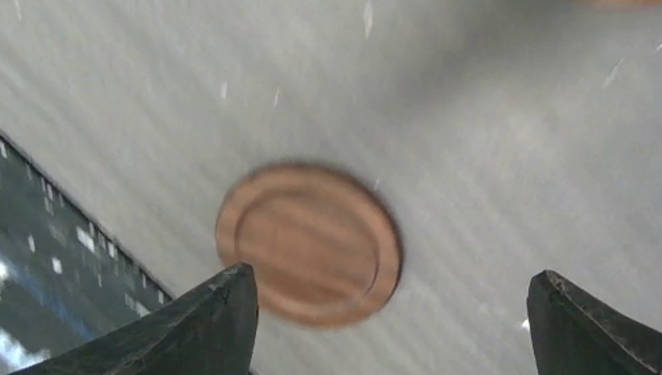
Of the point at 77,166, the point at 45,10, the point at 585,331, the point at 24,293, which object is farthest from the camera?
the point at 24,293

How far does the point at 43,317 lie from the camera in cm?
35.0

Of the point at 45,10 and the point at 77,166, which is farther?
the point at 77,166

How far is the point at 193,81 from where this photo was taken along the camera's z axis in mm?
260

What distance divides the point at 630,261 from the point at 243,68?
18.6cm

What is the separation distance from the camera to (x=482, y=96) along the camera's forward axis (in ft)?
0.748

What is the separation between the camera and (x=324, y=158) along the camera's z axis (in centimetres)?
26.0

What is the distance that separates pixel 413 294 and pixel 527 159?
89 mm

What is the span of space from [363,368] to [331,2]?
0.619 ft

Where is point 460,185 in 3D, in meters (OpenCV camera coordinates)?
(0.056, -0.001, 0.248)

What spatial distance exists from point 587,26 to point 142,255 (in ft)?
0.781

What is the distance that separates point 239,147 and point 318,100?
0.045 meters

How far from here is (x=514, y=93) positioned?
224 mm

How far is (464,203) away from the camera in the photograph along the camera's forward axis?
9.87 inches

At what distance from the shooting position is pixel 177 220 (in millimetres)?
297

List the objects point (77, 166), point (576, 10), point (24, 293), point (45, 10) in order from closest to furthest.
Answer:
1. point (576, 10)
2. point (45, 10)
3. point (77, 166)
4. point (24, 293)

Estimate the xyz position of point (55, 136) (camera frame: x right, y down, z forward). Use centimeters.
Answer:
(-12.8, -2.3, 29.3)

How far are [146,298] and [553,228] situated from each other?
21.7 cm

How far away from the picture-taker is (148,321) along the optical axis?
108 mm

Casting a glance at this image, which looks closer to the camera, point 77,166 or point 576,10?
point 576,10

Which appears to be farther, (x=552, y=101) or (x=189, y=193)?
(x=189, y=193)

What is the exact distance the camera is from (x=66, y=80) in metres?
0.277

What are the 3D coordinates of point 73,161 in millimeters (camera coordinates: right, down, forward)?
(-122, -12, 297)
